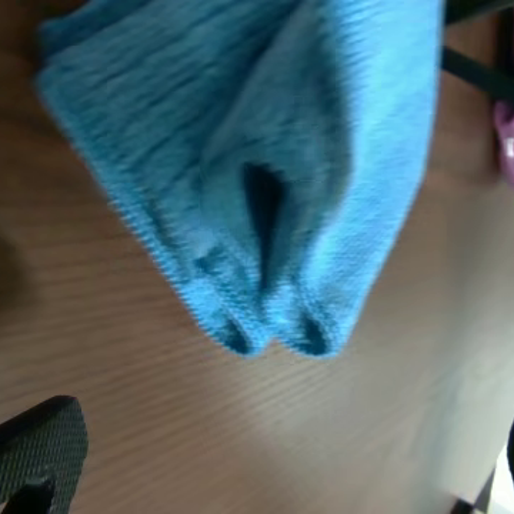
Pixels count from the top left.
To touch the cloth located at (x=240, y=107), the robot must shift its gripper 1.3 centimetres left, 5.5 centimetres up and 5.1 centimetres forward.
